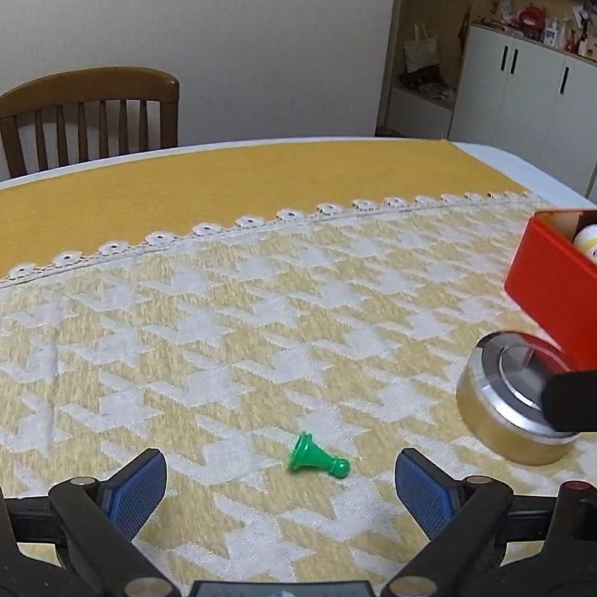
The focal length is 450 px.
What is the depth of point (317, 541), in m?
0.166
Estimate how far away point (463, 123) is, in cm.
226.0
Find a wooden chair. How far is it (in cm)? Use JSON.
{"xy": [87, 119], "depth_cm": 87.9}
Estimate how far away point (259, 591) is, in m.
0.060
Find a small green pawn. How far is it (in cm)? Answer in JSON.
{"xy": [316, 459], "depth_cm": 18.5}
